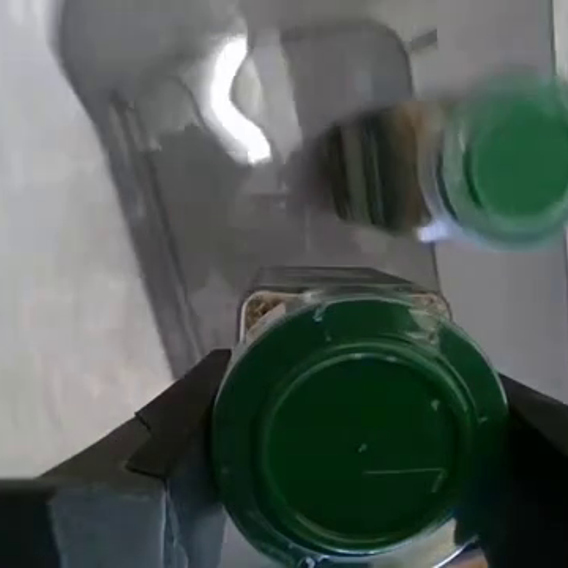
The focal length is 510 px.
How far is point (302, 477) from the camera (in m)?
0.08
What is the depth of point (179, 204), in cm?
22.2
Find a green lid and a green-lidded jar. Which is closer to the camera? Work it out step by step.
Green lid: pixel (518, 171), depth ≈ 12.7 cm
Green-lidded jar: pixel (360, 411), depth ≈ 7.5 cm
Depths: 7.5 < 12.7
Closer to the camera: green-lidded jar
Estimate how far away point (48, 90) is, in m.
0.20
